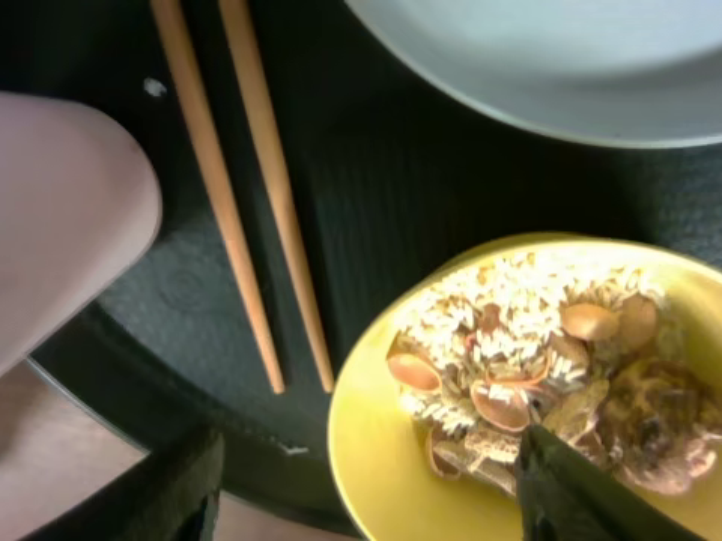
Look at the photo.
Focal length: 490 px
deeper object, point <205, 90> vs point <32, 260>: Point <205, 90>.
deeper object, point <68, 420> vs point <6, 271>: Point <68, 420>.
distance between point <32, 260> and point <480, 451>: 0.132 m.
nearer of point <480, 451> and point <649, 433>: Point <649, 433>.
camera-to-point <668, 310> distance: 0.140 m.
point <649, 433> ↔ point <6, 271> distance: 0.151 m.
